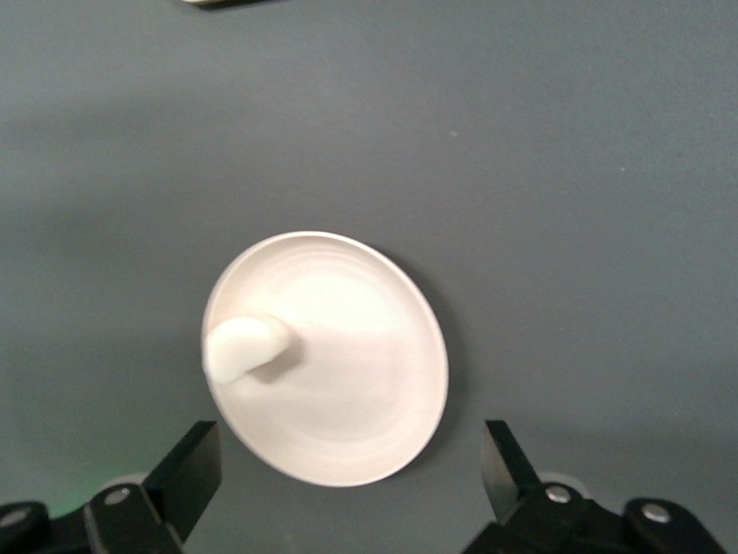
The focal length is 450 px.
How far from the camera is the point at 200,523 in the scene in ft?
1.394

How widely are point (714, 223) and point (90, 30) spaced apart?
493 mm

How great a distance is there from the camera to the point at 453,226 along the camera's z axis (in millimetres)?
313

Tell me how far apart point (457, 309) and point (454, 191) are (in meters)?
0.084

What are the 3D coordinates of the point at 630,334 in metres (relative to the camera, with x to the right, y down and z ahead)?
(0.169, 0.036, 0.290)

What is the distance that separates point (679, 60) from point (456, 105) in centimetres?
13.1

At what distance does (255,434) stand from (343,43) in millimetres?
309

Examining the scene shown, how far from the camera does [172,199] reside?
1.240ft

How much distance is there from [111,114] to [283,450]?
322 mm

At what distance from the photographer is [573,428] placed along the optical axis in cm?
31.0

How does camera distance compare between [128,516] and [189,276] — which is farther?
[189,276]

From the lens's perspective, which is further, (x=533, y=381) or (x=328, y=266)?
(x=328, y=266)

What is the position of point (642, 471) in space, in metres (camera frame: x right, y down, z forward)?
(0.184, 0.131, 0.300)

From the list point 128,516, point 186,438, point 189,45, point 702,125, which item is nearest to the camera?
point 128,516

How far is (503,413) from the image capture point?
32.3cm

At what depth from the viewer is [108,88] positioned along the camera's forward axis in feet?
1.247

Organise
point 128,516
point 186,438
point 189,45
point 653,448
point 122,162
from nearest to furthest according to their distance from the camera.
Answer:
point 128,516 → point 186,438 → point 653,448 → point 189,45 → point 122,162

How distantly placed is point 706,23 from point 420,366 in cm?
26.9

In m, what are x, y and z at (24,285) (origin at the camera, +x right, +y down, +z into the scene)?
(-0.349, 0.007, 0.445)

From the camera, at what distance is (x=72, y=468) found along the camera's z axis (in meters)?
0.466

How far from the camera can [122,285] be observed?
1.339ft

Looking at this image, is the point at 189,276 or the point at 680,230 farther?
the point at 189,276

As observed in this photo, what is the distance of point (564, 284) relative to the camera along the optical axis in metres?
0.297
